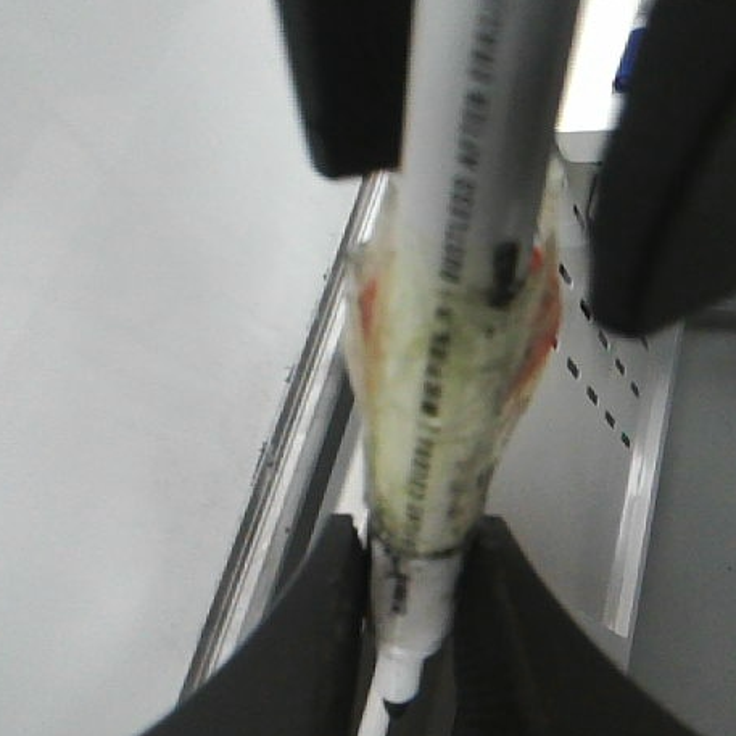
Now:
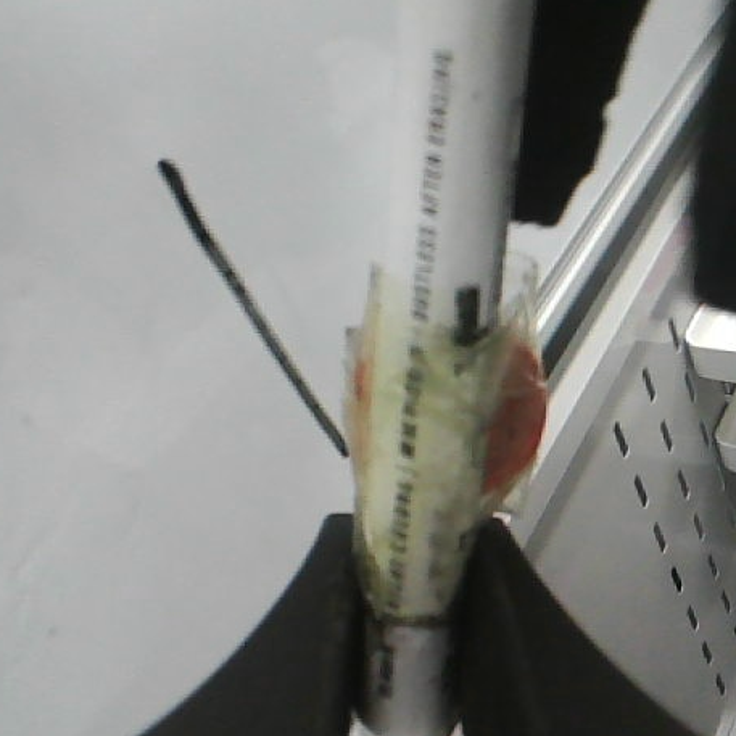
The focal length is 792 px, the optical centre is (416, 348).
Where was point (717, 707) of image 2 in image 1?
[626, 460]
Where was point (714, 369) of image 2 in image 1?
[581, 152]
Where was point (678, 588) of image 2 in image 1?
[576, 375]
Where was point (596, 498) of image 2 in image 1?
hidden
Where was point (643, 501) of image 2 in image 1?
hidden
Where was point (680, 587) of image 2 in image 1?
[577, 373]
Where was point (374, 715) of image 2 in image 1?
moved
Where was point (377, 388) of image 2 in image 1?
moved
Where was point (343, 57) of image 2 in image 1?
out of view
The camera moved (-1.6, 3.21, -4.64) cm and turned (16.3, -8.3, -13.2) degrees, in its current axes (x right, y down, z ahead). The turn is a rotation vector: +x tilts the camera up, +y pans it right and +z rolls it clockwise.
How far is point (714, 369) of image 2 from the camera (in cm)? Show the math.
Same point in image 1: (581, 152)
Lens distortion: small
Corrected for the turn = (581, 152) rotated by (-16.3, 8.3, 13.2) degrees = (716, 433)
Parallax in y = 433 - 369 = 64 px
Pixels from centre = 433 - 348 = 85 px
Depth = (focal length × move down - pixels from centre × move ahead) / parallax = (792 × 3.21 - 85 × (-4.64)) / 64 = (2542.32 - (-394.4)) / 64 = 2936.72 / 64 = 45.9 cm
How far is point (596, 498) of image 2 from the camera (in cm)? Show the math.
Same point in image 1: hidden, so can't triangulate
Depth by eye ≈ 38.7 cm
